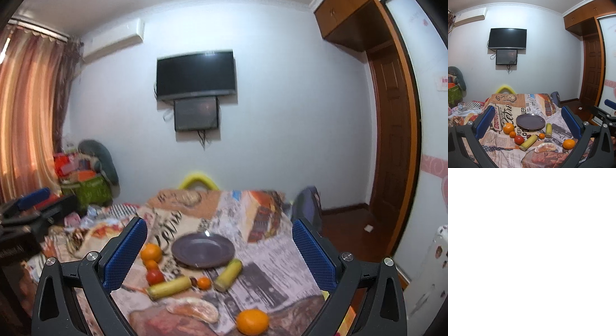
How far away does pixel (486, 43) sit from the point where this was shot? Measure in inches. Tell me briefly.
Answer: Pixel (486, 43) appears at a camera distance of 47.1 inches.
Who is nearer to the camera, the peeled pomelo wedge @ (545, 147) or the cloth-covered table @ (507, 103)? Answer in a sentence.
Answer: Weighing the peeled pomelo wedge @ (545, 147) against the cloth-covered table @ (507, 103) for camera distance, the nearer is the peeled pomelo wedge.
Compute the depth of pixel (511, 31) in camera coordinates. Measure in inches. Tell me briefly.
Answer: Pixel (511, 31) appears at a camera distance of 48.5 inches.
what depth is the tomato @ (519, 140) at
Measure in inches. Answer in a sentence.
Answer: In camera coordinates, the tomato @ (519, 140) has a depth of 11.7 inches.
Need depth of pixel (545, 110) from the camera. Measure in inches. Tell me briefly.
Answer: The distance between the lens and pixel (545, 110) is 25.4 inches.
